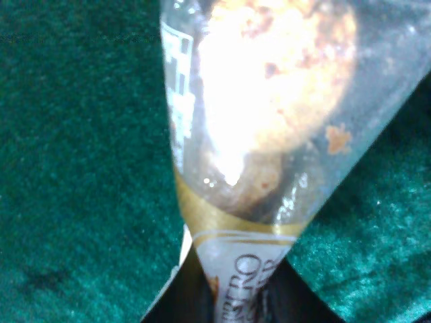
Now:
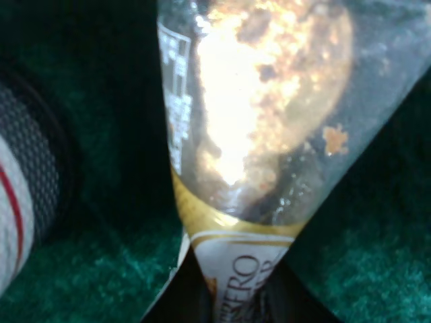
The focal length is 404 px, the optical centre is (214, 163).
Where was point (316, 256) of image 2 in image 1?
out of view
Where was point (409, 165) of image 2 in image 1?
out of view
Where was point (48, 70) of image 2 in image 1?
out of view
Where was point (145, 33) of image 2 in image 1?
out of view
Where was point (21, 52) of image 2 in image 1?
out of view
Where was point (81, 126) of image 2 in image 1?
out of view
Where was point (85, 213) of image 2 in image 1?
out of view
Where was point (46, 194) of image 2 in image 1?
out of view
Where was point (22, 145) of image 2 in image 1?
out of view
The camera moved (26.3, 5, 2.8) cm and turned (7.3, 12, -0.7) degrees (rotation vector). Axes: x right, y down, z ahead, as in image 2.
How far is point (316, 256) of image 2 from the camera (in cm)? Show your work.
Match in image 1: out of view, so can't triangulate
Depth ~ 15.6 cm
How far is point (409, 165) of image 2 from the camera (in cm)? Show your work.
Match in image 1: out of view, so can't triangulate
Depth ~ 14.0 cm
